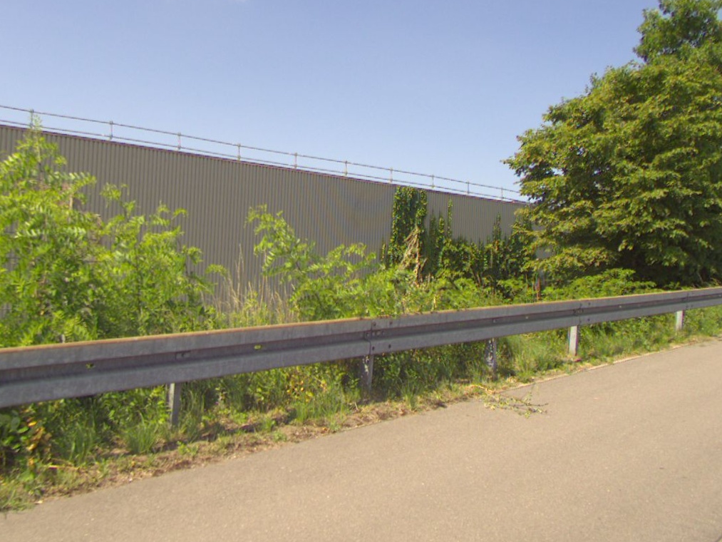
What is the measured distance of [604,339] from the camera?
10.1m

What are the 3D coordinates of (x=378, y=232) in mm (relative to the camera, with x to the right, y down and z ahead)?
(776, -1901, 36041)

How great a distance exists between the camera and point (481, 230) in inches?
1634

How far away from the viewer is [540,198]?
71.1 ft

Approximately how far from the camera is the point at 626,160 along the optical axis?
721 inches

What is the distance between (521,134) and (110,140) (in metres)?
14.9

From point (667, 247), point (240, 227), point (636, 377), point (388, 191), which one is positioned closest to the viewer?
point (636, 377)

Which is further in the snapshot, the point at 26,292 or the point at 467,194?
the point at 467,194

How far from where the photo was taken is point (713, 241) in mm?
19185

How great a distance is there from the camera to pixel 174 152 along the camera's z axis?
1102 inches

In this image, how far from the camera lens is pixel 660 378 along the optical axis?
813 cm

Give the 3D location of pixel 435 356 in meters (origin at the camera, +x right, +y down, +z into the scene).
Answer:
(0.73, 0.83, 7.47)

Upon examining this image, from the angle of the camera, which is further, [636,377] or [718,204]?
[718,204]

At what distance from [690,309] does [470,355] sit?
742 cm

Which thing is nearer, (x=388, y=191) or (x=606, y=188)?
(x=606, y=188)

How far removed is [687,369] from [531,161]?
1339cm

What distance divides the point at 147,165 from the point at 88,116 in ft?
9.82

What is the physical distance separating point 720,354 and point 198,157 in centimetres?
2263

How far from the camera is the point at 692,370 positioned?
28.8ft

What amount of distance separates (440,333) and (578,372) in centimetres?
216

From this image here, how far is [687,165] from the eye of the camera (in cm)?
1998

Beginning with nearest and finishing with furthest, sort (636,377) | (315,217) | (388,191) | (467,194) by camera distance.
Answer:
(636,377)
(315,217)
(388,191)
(467,194)

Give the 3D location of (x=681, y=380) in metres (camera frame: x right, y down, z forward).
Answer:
(3.30, 1.09, 8.10)
